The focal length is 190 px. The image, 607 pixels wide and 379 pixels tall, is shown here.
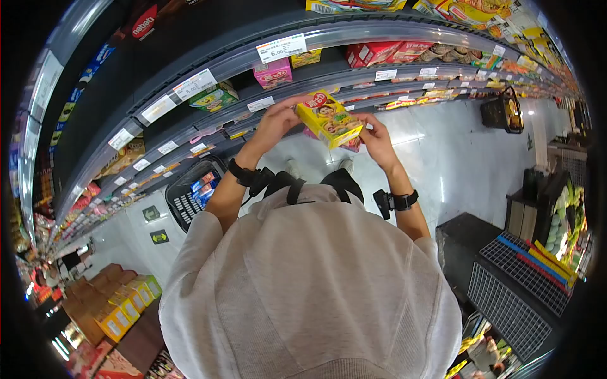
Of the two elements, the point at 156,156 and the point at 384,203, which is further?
the point at 156,156

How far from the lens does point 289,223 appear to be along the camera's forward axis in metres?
0.30

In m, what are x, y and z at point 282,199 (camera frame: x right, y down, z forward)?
(-0.060, 0.026, 0.522)

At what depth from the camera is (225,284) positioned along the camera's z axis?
0.18 m

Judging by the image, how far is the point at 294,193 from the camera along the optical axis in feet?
1.72

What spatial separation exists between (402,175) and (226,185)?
1.222 ft

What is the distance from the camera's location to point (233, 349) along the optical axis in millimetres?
119

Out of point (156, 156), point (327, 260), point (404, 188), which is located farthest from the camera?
point (156, 156)

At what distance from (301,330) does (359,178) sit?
1593mm

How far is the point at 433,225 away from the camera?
173.5 cm

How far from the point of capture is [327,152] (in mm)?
1492

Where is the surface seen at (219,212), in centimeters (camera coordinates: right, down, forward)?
(-17.4, 4.6, 37.3)

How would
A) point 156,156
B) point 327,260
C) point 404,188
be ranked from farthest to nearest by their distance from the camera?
1. point 156,156
2. point 404,188
3. point 327,260

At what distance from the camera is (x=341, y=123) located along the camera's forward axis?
37.0 cm

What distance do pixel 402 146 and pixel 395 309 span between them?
5.596 ft

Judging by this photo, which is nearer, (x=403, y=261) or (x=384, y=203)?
(x=403, y=261)

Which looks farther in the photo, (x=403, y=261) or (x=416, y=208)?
(x=416, y=208)

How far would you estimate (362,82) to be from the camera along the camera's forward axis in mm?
666

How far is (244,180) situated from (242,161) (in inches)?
1.59

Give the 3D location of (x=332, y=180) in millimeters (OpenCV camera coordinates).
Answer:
(117, -38, 819)

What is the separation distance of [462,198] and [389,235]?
2.21 metres

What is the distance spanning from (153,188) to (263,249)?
6.061 ft

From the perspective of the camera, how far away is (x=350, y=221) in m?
0.33
